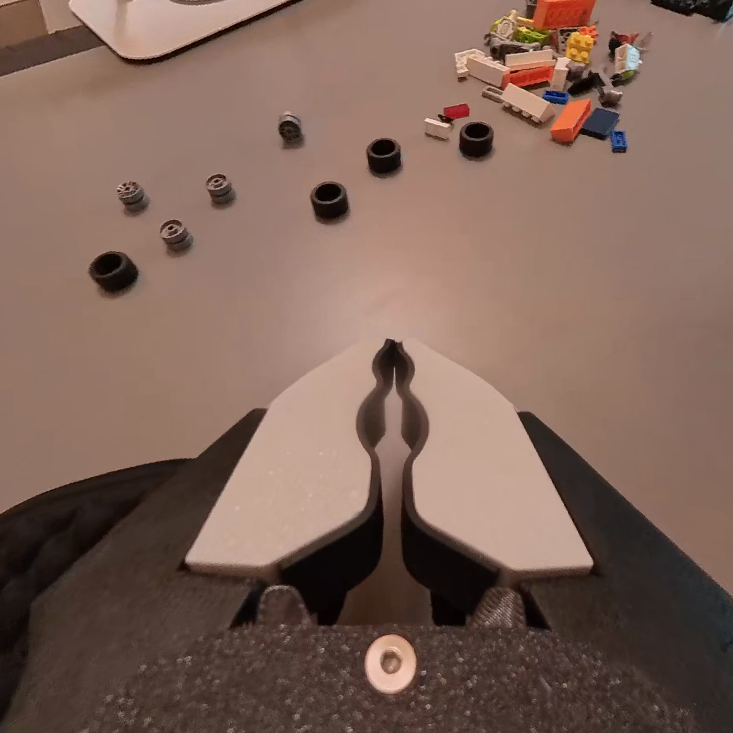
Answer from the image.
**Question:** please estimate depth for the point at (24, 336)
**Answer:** I'd estimate 22.9cm.

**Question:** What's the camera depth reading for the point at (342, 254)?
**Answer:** I'd say 23.1cm.

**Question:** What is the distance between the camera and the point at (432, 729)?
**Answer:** 4.3cm.

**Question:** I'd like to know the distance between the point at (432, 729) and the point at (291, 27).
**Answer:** Roughly 45.3cm.

